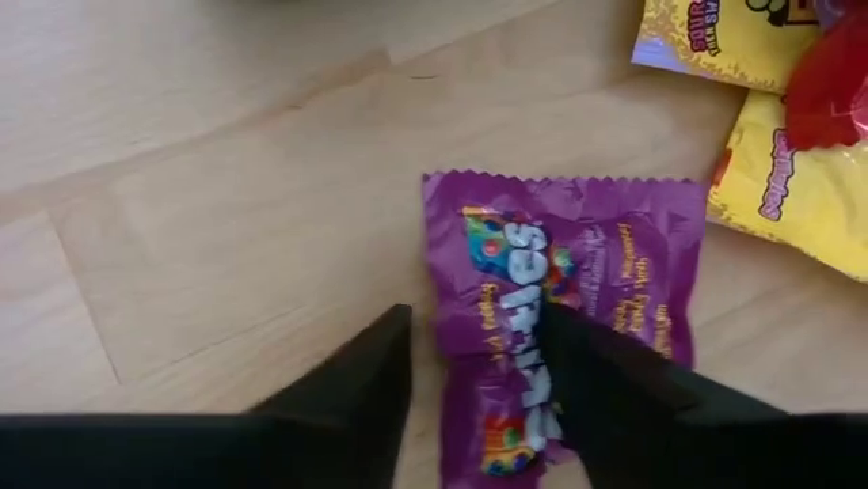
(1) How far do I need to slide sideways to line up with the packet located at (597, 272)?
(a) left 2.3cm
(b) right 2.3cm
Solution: b
